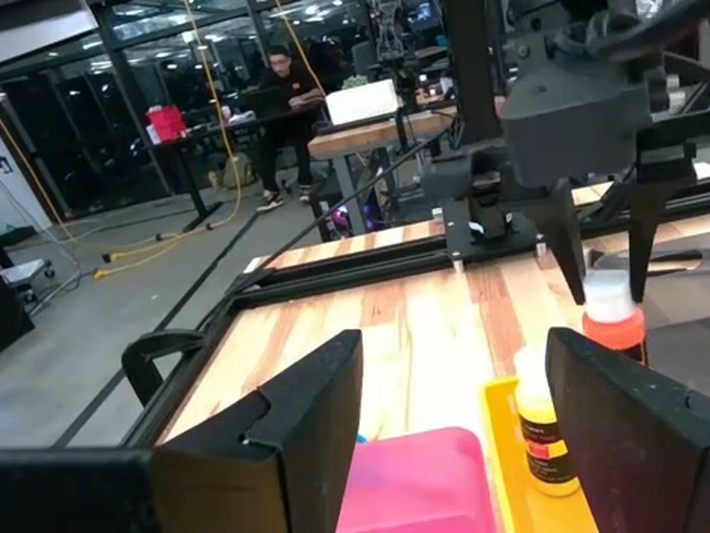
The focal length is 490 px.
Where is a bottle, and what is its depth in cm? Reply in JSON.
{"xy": [550, 458], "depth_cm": 29.5}
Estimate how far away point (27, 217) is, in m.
4.530
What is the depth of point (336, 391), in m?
0.079
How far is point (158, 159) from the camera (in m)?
4.778
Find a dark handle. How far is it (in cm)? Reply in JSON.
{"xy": [156, 345], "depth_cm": 55.8}
